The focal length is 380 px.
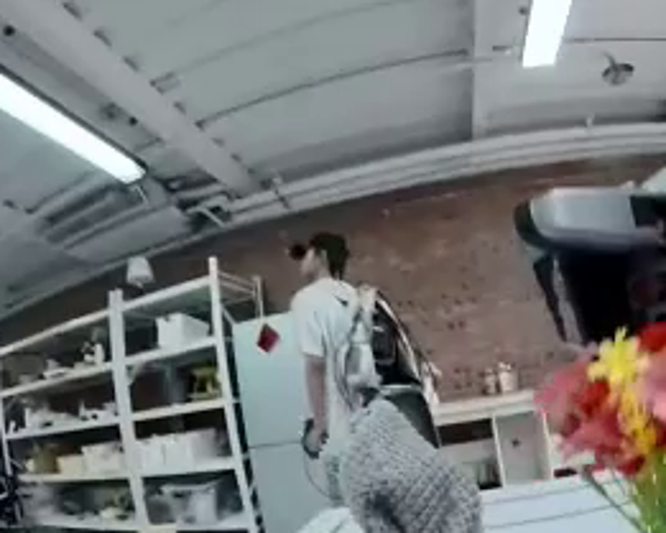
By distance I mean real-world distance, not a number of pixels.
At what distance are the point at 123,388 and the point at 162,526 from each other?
3.631 feet

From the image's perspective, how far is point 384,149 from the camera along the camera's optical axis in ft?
11.20

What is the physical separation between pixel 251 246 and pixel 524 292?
241.8 cm

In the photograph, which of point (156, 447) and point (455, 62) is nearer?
point (455, 62)

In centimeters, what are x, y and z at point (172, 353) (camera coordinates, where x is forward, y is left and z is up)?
(295.1, 125.5, -62.2)

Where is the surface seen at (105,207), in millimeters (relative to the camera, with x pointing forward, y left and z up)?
(3346, 1959, 554)

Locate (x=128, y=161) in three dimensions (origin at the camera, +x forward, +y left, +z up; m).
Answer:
(2.496, 1.305, 0.690)

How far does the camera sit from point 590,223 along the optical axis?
0.604 feet

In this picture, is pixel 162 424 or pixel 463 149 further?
pixel 162 424

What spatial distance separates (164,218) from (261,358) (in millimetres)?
1672

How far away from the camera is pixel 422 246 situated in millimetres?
3143

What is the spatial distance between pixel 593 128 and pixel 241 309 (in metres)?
3.27

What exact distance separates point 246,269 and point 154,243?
1079 millimetres

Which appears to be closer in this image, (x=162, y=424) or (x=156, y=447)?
(x=156, y=447)

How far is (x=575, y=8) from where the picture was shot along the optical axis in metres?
1.93

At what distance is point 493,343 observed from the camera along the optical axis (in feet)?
9.05

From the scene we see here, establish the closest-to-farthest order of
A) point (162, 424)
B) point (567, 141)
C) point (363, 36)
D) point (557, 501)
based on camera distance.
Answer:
point (557, 501)
point (363, 36)
point (567, 141)
point (162, 424)

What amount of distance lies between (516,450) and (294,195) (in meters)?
2.61

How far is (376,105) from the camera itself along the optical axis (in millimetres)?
2891

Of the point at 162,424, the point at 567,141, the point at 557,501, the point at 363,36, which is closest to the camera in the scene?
the point at 557,501

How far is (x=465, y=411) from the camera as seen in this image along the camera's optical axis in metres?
2.23

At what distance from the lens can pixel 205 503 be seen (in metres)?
2.48

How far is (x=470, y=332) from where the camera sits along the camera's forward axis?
283.8 cm
